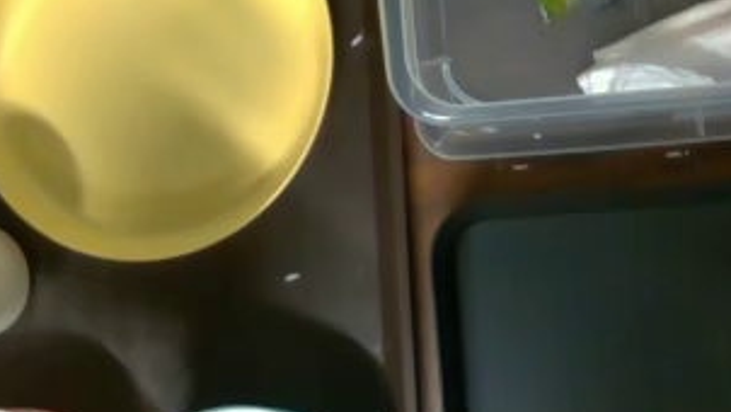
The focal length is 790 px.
* **greater camera distance (pixel column 30, row 3, pixel column 710, row 23):** pixel column 30, row 3
* **pixel column 567, row 1 range from camera (centimetres):** 33.4
* **dist pixel column 710, row 23 to pixel column 412, row 260 (centimetres):** 15.4
